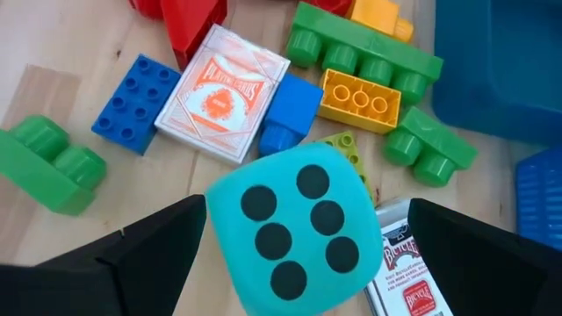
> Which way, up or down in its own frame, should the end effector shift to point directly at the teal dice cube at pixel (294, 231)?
Down
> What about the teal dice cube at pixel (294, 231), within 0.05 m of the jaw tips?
Yes
